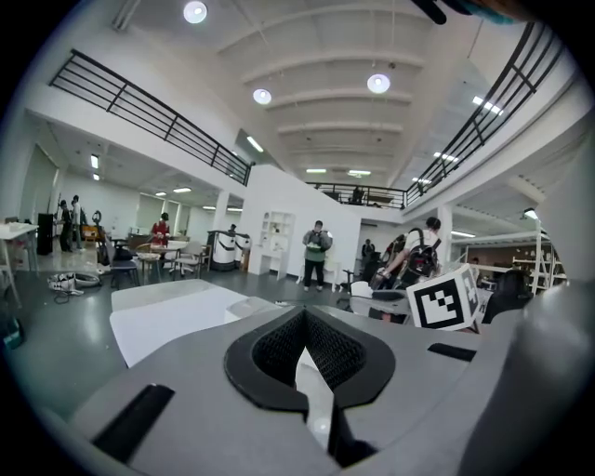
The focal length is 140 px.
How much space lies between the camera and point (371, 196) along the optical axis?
5.15 meters

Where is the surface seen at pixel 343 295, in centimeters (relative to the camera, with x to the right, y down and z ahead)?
(102.2, 140.1, 316.3)

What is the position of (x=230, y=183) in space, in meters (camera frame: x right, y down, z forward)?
(-2.255, -1.707, 4.033)

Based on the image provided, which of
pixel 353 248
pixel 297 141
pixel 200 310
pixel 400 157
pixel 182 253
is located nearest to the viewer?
pixel 200 310

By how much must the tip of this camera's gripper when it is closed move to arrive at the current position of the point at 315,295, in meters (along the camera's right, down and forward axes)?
(0.315, 1.234, 2.853)

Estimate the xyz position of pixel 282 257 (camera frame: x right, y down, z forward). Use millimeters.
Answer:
(-506, 537, 3721)

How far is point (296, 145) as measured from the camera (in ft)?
20.82

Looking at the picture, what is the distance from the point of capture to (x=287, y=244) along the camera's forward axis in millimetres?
3948

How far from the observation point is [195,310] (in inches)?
20.79

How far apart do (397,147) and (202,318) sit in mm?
7654

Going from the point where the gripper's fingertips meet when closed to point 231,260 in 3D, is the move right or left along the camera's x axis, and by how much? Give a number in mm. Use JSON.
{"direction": "left", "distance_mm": 1861}

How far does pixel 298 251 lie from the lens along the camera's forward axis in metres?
3.96

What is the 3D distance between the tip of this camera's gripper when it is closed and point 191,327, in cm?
59.8

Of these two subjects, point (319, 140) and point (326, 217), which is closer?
point (326, 217)

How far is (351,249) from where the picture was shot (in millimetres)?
3660

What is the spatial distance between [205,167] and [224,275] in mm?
2877

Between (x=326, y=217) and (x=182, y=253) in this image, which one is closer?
(x=182, y=253)

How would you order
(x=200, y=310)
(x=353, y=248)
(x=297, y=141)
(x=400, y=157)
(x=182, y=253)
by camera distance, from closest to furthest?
(x=200, y=310) < (x=182, y=253) < (x=353, y=248) < (x=400, y=157) < (x=297, y=141)

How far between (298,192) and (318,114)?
3592 millimetres

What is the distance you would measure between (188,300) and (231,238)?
3147 millimetres

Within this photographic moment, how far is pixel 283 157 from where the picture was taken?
6.54 m

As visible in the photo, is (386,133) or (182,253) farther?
(386,133)

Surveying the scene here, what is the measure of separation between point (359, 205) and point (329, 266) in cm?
272.1

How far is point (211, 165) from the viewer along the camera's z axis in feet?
11.04

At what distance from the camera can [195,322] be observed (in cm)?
44.3

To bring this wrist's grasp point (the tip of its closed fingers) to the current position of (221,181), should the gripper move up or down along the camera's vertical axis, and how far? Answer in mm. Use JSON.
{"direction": "up", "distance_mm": 1717}

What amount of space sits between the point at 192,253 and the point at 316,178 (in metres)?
7.94
